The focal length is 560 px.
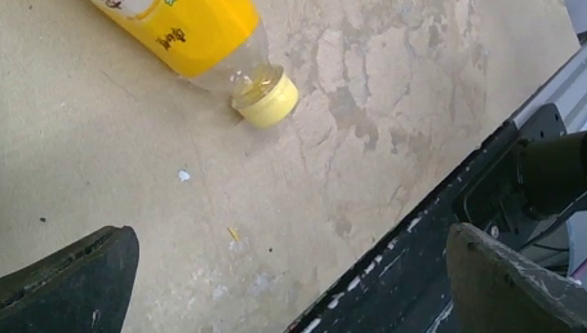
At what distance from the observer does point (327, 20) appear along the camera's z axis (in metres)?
0.352

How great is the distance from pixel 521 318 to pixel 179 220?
0.195 m

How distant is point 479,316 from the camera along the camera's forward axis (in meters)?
0.119

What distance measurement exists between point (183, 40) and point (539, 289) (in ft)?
0.607

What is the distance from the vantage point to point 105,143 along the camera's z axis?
0.249 m

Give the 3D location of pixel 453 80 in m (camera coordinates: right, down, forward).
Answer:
(0.128, -0.069, 0.437)

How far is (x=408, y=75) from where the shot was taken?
1.308ft

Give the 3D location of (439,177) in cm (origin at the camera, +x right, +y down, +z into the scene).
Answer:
(10.7, 0.8, 40.3)

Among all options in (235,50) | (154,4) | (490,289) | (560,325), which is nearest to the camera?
(560,325)

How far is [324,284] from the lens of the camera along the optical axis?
319mm

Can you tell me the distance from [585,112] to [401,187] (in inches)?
12.75

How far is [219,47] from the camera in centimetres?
24.3

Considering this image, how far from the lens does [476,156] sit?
1.444 ft

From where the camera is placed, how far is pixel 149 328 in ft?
0.822

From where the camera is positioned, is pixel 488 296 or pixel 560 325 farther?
pixel 488 296

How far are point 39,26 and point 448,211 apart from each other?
0.288 meters

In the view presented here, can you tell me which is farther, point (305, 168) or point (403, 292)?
point (403, 292)

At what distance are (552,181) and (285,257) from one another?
0.236 m

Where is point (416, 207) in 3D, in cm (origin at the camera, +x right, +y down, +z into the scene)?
(8.7, 2.8, 39.0)

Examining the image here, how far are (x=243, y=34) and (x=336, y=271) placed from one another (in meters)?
0.152

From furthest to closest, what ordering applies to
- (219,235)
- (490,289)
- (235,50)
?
(219,235) > (235,50) > (490,289)

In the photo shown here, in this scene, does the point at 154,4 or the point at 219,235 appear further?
the point at 219,235

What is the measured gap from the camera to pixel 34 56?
0.235 m
